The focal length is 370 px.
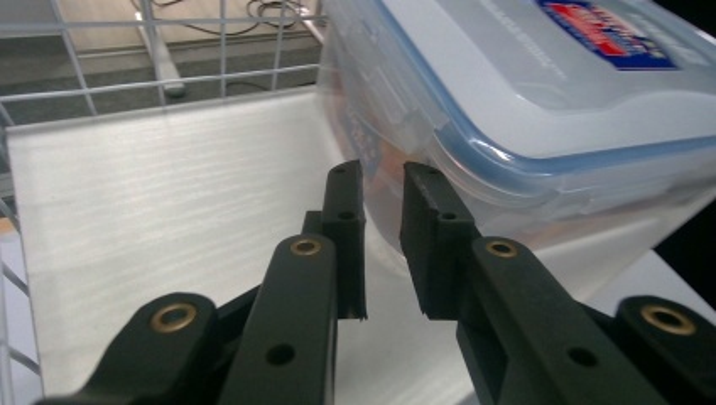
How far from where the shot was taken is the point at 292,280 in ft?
0.228

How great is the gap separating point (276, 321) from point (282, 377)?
0.011 m

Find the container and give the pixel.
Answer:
[526, 110]

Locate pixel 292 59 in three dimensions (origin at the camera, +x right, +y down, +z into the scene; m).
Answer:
(-0.289, -0.634, 1.620)

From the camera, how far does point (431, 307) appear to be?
8.8 centimetres

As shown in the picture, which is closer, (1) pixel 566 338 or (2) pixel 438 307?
(1) pixel 566 338

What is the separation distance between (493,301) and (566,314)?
0.012 meters

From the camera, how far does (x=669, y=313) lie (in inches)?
2.48

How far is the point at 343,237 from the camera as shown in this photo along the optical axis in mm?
85

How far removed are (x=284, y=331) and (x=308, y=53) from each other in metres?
1.785

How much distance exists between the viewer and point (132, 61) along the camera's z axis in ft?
4.431

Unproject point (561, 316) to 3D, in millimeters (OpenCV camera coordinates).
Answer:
(34, 19, 60)

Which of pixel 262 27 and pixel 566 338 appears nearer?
pixel 566 338

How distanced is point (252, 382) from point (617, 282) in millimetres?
516

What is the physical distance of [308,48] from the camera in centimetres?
170.8

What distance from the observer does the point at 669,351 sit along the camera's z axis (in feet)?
0.179

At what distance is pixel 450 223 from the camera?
0.256 feet

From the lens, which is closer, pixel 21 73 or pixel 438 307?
pixel 438 307
